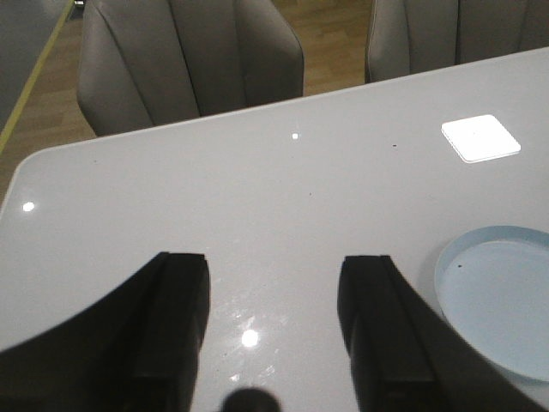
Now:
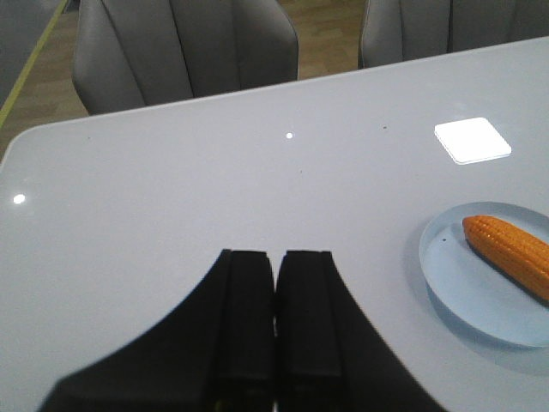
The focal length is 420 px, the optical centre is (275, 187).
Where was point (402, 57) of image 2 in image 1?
[410, 68]
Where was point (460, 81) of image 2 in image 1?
[470, 95]
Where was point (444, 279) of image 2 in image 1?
[460, 309]
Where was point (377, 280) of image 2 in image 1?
hidden
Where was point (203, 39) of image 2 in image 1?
[208, 53]
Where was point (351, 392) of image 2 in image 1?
on the gripper
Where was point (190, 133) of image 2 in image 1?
[196, 154]
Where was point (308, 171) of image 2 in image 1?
[317, 193]
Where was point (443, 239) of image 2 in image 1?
[459, 265]
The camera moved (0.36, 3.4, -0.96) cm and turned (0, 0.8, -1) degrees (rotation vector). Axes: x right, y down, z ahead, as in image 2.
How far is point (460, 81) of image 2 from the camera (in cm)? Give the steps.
In image 1: (470, 95)
Lens distortion: small
With the camera's turn undone = (470, 95) rotated by (0, -0.8, 1) degrees = (464, 99)
Disparity in y = 99 - 81 = 18 px
Pixels from centre = 99 - 187 = -88 px
Depth = (focal length * move down - pixels from centre * move ahead) / disparity = (420 * 3.4 - (-88) * (-0.96)) / 18 = (1428 - 84.48) / 18 = 1343.52 / 18 = 74.6 cm
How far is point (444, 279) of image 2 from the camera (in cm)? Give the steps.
In image 1: (460, 309)
Lens distortion: small
With the camera's turn undone = (460, 309) rotated by (0, -0.8, 1) degrees = (451, 311)
Disparity in y = 311 - 279 = 32 px
Pixels from centre = 311 - 187 = 124 px
Depth = (focal length * move down - pixels from centre * move ahead) / disparity = (420 * 3.4 - 124 * (-0.96)) / 32 = (1428 - (-119.04)) / 32 = 1547.04 / 32 = 48.3 cm
